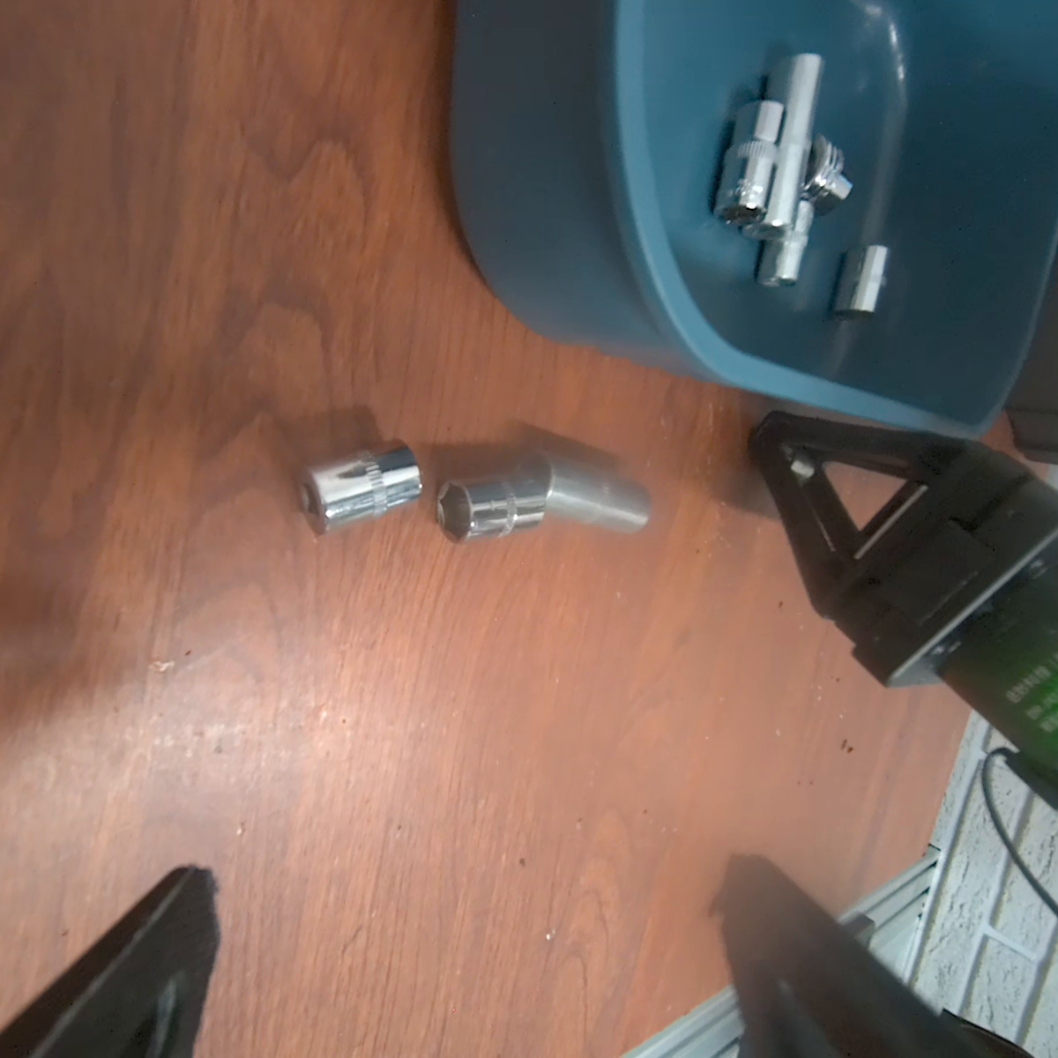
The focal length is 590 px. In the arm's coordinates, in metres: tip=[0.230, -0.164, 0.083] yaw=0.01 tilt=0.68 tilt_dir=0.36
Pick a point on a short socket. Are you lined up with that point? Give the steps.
Short socket: pixel (349, 490)
Spot straight below the gripper: (305, 686)
Gap right in the image ≈ 0.007 m
Gap up in the image ≈ 0.049 m
Image right, in the arm's axes = (cos(yaw), sin(yaw)) = (cos(0.01), sin(0.01)) = (1.000, 0.010)
Image up, in the arm's axes = (-sin(yaw), cos(yaw)) = (-0.010, 1.000)
Move = gap right × image right + gap up × image up = 0.007 × (1.000, 0.010) + 0.049 × (-0.010, 1.000) = (0.007, 0.049) m
Goal = tip + move = (0.230, -0.164) + (0.007, 0.049) = (0.237, -0.115) m
Length of the move = √(0.007² + 0.049²) = 0.049 m
Lined up (within 0.02 m)? 0.049 ≥ 0.02, so no
